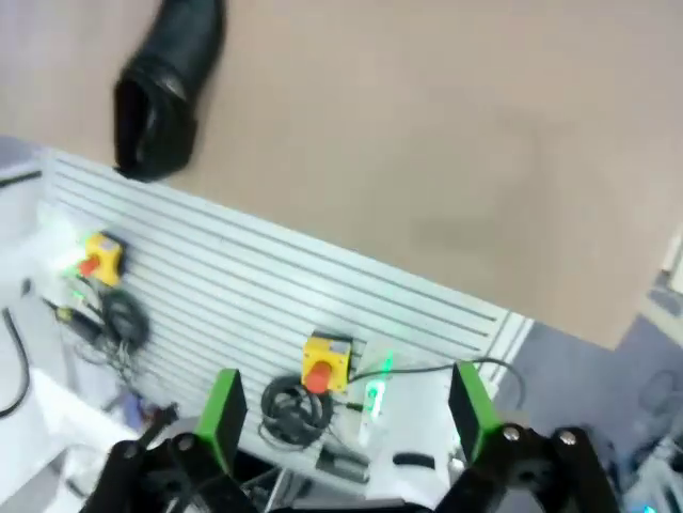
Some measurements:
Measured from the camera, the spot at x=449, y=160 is 38.7 centimeters away.
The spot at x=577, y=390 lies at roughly 137.3 centimeters from the camera.
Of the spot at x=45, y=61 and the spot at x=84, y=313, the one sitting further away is the spot at x=84, y=313.
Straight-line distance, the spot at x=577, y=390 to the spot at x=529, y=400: 22.0 centimeters.
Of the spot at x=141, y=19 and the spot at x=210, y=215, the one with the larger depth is the spot at x=210, y=215.
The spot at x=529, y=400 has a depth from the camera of 144.1 centimeters.
